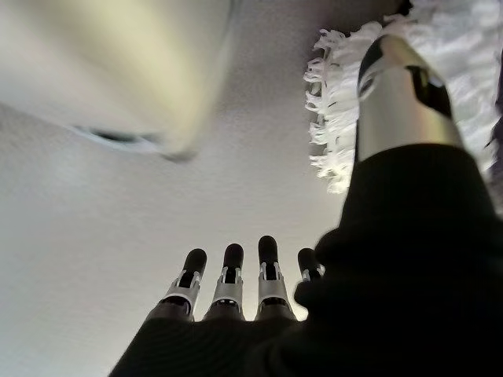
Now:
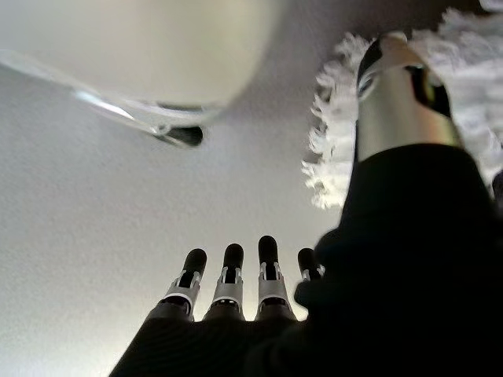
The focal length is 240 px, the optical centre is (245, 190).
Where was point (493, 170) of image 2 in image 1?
[490, 128]
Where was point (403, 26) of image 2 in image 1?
[370, 9]
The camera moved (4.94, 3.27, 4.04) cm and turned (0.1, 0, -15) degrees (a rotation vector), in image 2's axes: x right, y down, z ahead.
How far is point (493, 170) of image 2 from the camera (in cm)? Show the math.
In image 1: (490, 128)
Lens distortion: small
With the camera's turn undone = (490, 128) rotated by (-0.1, 0, 15) degrees = (498, 194)
Parallax in y = 194 − 170 = 24 px
Pixels from centre = 194 − 190 = 4 px
Depth = (focal length × move down − pixels from centre × move ahead) ÷ parallax = (240 × 3.27 − 4 × 4.04) ÷ 24 = (784.8 − 16.16) ÷ 24 = 768.64 ÷ 24 = 32.0 cm
